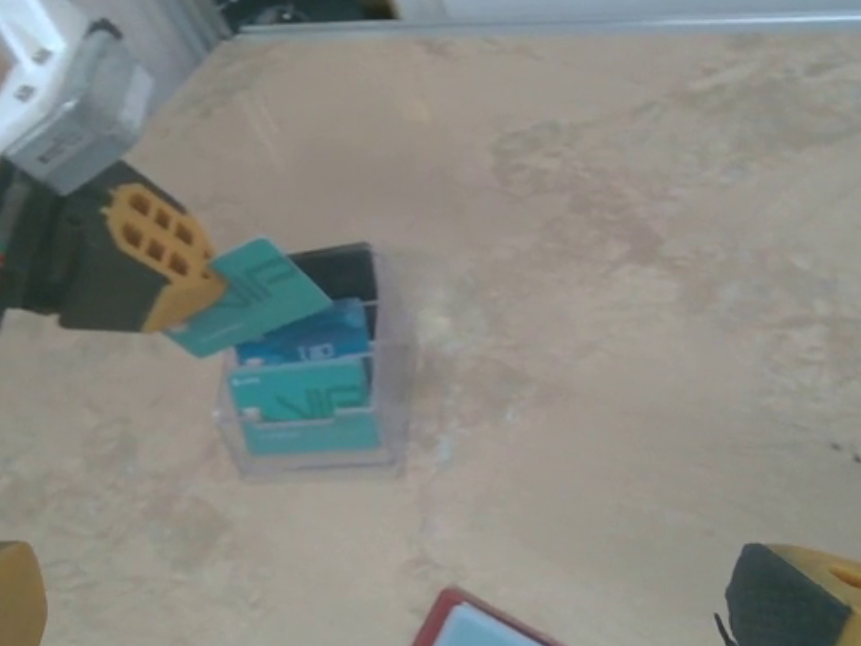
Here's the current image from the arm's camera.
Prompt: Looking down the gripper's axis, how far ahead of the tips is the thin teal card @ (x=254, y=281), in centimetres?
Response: I'd say 22.7 centimetres.

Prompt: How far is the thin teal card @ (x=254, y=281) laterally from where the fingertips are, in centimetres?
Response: Something like 6.2 centimetres to the left.

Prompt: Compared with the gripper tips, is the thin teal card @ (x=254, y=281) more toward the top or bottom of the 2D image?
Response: The thin teal card @ (x=254, y=281) is nearer the top of the 2D image than the gripper tips.

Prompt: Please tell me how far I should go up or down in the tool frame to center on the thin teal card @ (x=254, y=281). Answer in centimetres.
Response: It's 5.4 centimetres down.

